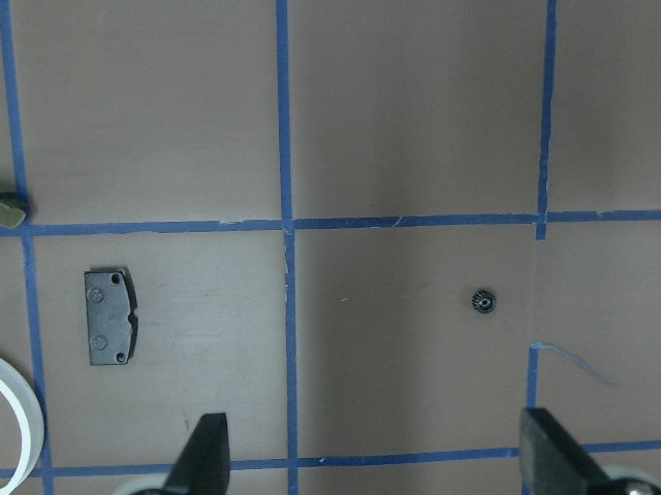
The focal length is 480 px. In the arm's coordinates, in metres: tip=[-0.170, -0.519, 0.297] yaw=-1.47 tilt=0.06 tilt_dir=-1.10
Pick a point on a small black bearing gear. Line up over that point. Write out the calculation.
Small black bearing gear: at (482, 298)
Going straight down, the gripper lands at: (332, 281)
Offset right in the image ≈ 0.146 m
Offset up in the image ≈ -0.021 m
Image right, in the arm's axes = (cos(yaw), sin(yaw)) = (cos(-1.47), sin(-1.47)) = (0.101, -0.995)
Image up, in the arm's axes = (-sin(yaw), cos(yaw)) = (0.995, 0.101)
Move = offset right × image right + offset up × image up = 0.146 × (0.101, -0.995) + (-0.021) × (0.995, 0.101) = (-0.006, -0.147) m
New position = tip + move = (-0.170, -0.519) + (-0.006, -0.147) = (-0.176, -0.666) m
Length of the move = √((-0.006)² + (-0.147)²) = 0.147 m
Already lined up (within 0.02 m)? 0.147 ≥ 0.02, so no
